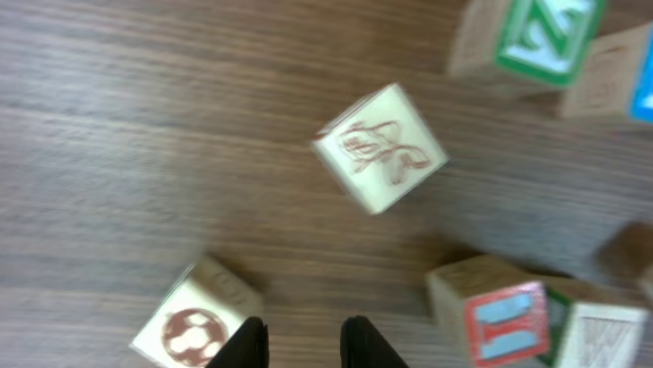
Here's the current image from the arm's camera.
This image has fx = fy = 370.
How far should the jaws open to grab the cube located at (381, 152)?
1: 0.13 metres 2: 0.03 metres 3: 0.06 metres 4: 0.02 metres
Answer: 2
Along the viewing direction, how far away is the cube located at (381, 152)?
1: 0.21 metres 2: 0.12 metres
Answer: 2
